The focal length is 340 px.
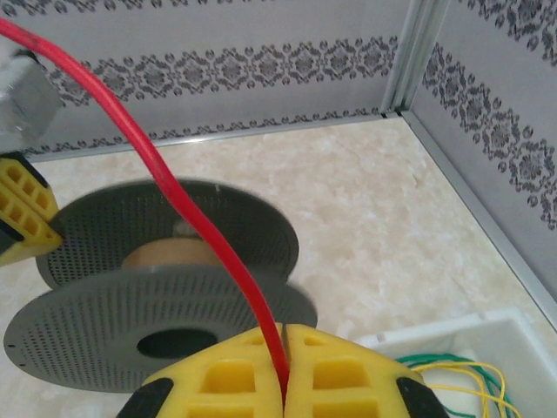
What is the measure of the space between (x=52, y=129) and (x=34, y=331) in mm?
497

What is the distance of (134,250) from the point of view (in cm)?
24.9

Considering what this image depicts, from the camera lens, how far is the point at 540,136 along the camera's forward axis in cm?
38.8

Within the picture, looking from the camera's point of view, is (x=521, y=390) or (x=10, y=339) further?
(x=521, y=390)

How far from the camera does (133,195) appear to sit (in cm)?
22.6

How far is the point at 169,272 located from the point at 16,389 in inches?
10.94

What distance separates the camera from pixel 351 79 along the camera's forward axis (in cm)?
60.0

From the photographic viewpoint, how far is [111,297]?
0.166 m

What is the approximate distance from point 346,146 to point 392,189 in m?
0.104

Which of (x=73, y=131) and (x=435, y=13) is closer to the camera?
(x=435, y=13)

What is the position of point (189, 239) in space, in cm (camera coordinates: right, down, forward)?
(-6.4, 1.9, 24.5)

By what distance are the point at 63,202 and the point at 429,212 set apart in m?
0.488

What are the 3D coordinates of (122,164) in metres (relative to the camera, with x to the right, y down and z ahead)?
(-0.231, -0.072, 0.503)

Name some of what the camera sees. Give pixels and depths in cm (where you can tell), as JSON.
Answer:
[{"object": "thin red wire", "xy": [178, 195]}, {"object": "white tray", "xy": [514, 334], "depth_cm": 27.7}]

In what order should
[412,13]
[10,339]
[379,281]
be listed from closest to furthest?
[10,339] < [379,281] < [412,13]

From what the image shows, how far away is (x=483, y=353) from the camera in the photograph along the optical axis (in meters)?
0.309

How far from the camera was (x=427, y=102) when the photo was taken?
576 mm

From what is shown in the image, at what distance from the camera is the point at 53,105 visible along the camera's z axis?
16.6 centimetres
